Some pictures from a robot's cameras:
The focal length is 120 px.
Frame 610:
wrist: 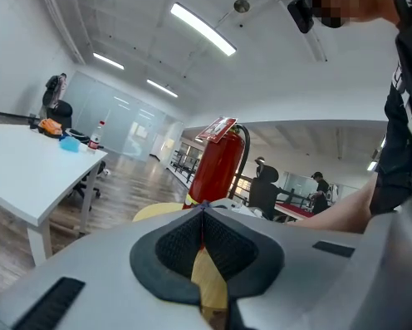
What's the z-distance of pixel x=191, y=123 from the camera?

5.21 metres

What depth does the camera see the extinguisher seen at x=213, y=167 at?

0.40 metres

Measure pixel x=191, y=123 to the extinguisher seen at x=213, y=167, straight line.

5.18 metres

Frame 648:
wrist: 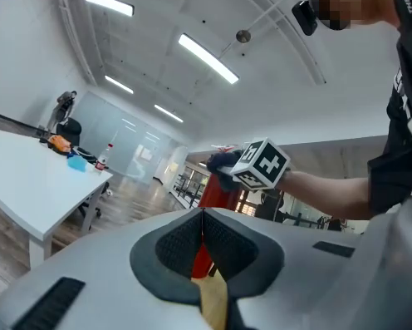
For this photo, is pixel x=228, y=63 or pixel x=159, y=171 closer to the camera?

pixel x=228, y=63

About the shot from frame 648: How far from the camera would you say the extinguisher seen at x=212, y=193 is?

0.41 metres

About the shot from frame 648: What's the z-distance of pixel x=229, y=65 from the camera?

2.44 metres

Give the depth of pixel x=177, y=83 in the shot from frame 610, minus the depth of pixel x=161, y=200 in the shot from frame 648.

0.63 metres

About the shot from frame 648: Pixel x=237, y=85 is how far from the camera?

2.96 metres

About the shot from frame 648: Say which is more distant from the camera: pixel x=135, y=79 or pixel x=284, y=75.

pixel x=135, y=79

